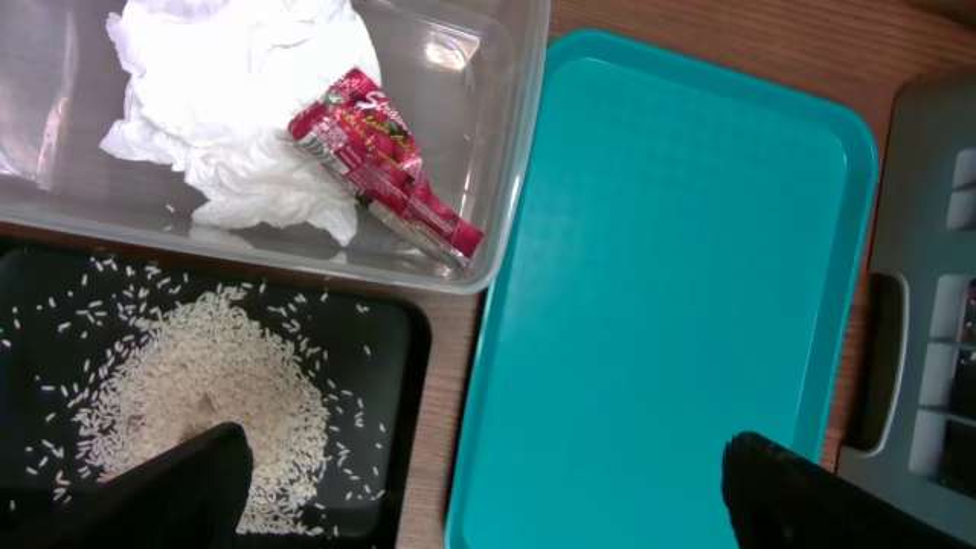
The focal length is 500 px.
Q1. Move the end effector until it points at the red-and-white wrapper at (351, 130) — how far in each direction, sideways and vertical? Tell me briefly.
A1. Approximately 0.081 meters left and 0.021 meters up.

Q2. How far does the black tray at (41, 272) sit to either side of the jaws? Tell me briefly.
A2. 0.270 meters left, roughly.

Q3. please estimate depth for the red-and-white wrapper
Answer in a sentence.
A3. I'd estimate 0.293 meters.

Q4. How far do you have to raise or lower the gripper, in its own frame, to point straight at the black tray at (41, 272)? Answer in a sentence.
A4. Move the gripper 0.056 meters down.

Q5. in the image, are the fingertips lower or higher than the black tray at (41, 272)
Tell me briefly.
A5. In the image, the fingertips appear lower than the black tray at (41, 272).

